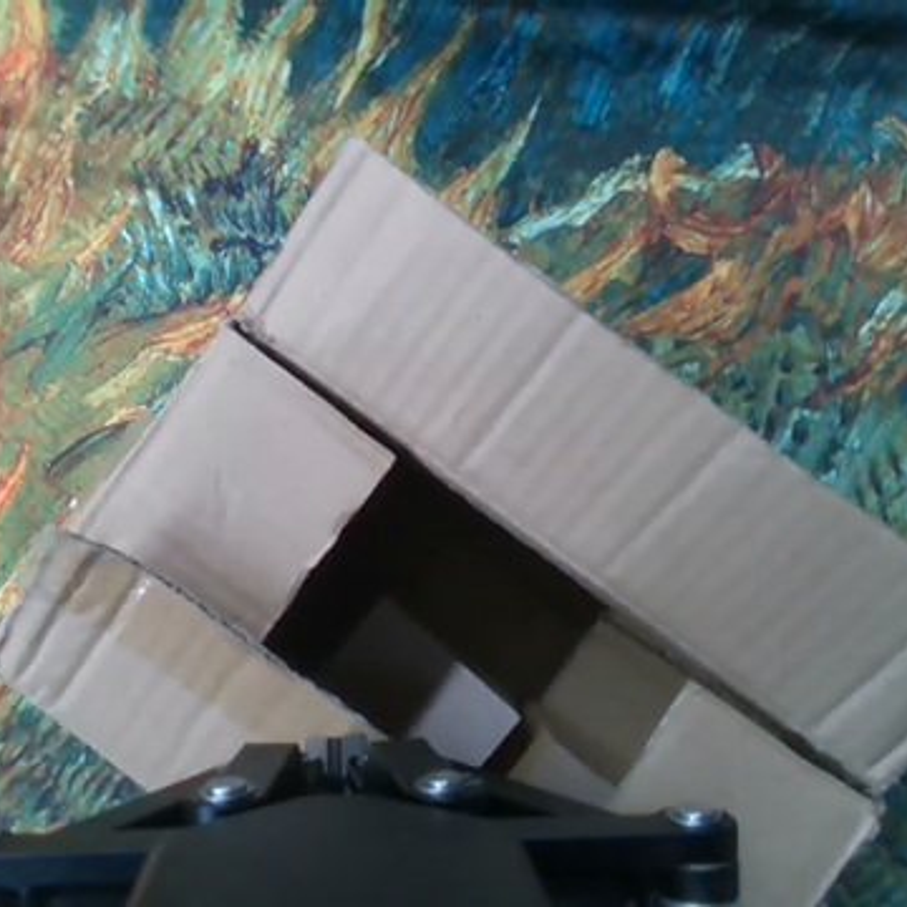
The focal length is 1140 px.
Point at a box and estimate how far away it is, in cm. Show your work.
Location: (424, 464)
Edge pixels: (217, 338), (876, 816)
Size in the image = √((876 - 217)² + (816 - 338)²) = 814 px
Actual size ≈ 20.3 cm
Distance = focal length × actual size / size in the image = 1140 × 20.3 / 814 = 28.4 cm
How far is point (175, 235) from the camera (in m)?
0.43
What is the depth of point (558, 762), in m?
0.36
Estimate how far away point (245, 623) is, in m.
0.29
